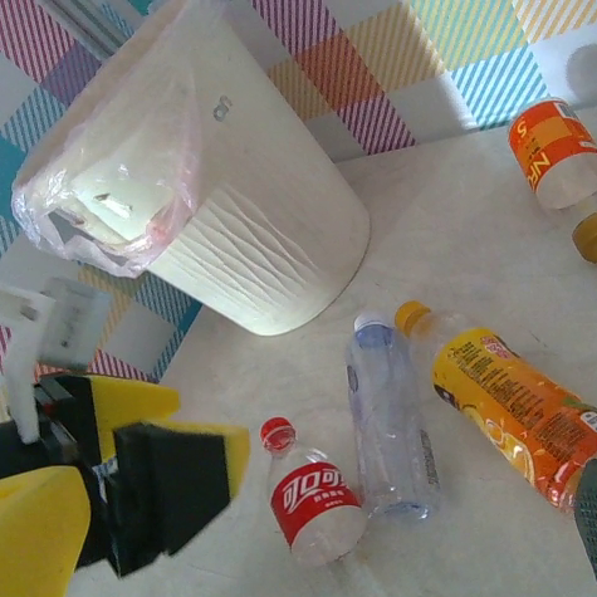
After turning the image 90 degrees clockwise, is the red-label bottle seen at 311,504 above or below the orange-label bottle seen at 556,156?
Above.

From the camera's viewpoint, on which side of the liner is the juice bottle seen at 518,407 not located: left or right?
Left.

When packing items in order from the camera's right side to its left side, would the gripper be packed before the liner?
Yes.

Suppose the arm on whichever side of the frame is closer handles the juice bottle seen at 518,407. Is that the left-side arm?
No.

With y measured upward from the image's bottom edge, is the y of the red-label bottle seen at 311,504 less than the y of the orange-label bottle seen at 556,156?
Yes.

